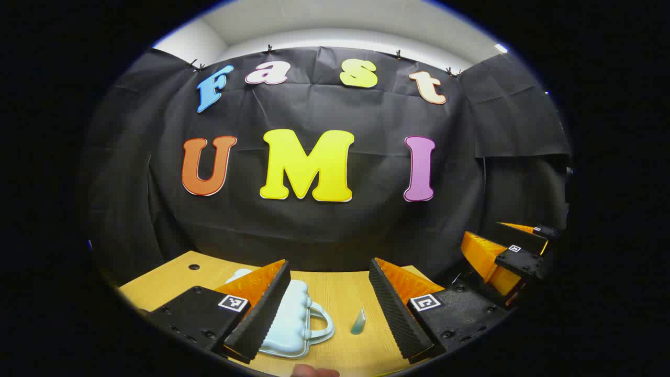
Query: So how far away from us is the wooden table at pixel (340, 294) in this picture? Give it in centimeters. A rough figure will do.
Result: 40 centimeters
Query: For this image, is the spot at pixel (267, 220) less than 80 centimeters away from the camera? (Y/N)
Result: Y
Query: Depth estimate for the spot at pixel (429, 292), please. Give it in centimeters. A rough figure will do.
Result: 7 centimeters
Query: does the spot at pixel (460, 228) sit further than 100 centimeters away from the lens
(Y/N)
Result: N
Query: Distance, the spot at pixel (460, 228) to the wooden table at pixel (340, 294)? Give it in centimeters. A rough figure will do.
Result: 56 centimeters
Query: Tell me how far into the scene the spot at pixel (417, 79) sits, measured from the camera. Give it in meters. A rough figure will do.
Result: 0.54 meters
